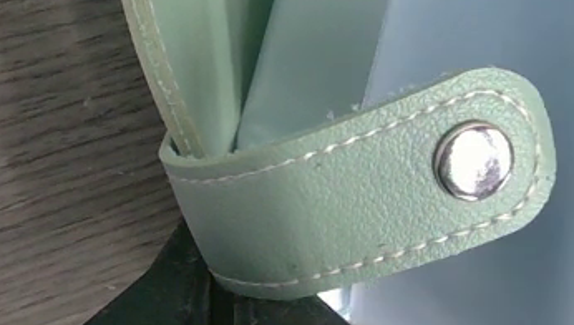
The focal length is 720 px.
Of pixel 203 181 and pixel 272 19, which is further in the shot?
pixel 272 19

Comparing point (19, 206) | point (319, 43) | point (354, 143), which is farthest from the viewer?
point (19, 206)

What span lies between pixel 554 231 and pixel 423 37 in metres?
0.05

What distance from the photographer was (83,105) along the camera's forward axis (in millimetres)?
137

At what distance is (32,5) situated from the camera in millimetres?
128

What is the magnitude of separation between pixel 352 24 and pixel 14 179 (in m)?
0.07

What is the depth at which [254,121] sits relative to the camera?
114 mm

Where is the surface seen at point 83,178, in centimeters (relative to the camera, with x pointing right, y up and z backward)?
(-4.1, -0.3, -14.1)

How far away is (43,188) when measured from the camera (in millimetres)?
138

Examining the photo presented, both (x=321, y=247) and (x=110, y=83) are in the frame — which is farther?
(x=110, y=83)

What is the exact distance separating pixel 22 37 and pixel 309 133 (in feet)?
0.23

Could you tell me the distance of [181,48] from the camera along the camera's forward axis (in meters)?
0.10

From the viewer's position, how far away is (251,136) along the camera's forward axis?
113 mm

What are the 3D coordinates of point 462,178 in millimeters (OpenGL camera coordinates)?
(21, -2, -87)

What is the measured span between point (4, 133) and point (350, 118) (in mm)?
77

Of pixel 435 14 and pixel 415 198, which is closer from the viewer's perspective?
pixel 415 198

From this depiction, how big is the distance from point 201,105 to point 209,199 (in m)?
0.02

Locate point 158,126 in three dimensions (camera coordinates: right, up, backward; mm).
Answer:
(-26, 7, -144)

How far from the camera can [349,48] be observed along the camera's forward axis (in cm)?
11.5

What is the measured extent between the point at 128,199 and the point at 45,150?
2.0 cm

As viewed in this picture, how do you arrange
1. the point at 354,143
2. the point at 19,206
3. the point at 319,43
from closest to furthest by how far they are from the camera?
1. the point at 354,143
2. the point at 319,43
3. the point at 19,206

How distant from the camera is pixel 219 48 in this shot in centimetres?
11.0

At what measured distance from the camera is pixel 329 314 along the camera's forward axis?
0.09 m
